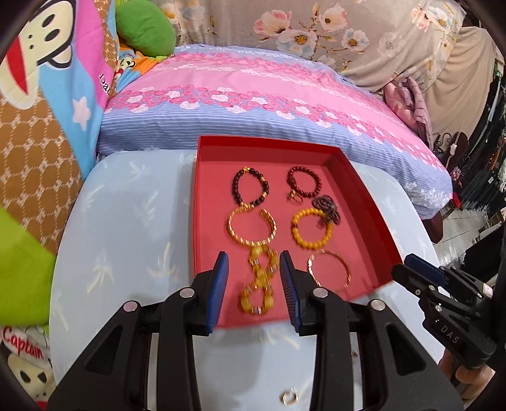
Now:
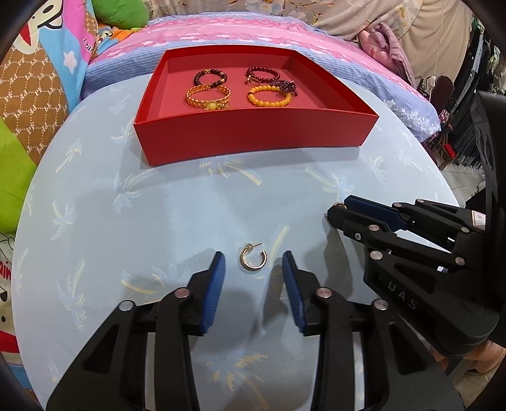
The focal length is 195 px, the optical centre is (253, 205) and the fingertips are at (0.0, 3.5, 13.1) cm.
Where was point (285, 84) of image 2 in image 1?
[328, 207]
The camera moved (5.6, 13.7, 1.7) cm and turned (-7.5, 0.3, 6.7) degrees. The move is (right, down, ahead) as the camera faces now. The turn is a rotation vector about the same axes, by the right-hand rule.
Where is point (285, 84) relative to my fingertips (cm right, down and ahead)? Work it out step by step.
In image 1: (328, 207)
Lens distortion: too large to triangulate
Estimated depth ≈ 24.6 cm
Right of the camera ≈ 4.8 cm
Down from the camera ≈ -17.9 cm
Offset = (right, down, depth) - fingertips = (4.8, -17.9, 24.6) - (0.0, 3.5, 13.1) = (4.8, -21.4, 11.5) cm
Between the fingers? no
